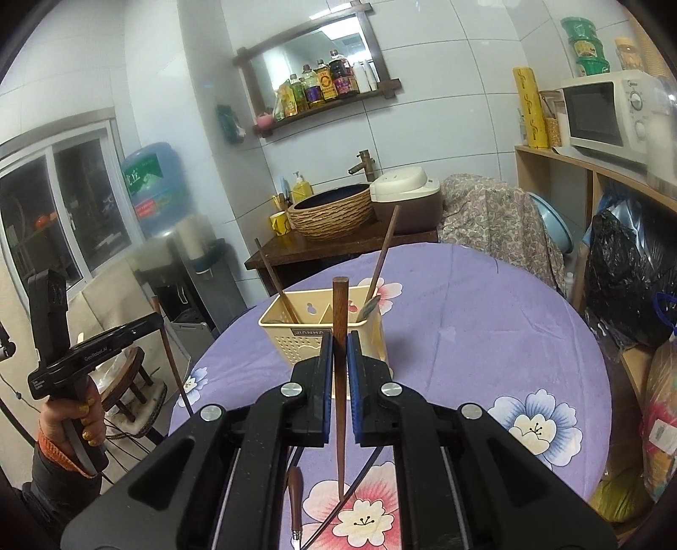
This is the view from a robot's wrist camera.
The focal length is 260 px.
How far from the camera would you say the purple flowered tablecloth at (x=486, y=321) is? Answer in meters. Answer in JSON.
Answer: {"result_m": 0.386}
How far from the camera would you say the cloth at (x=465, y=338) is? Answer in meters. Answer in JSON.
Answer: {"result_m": 0.374}
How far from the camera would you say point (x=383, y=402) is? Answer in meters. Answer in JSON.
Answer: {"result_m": 0.075}
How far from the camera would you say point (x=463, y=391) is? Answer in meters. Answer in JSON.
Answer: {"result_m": 0.297}
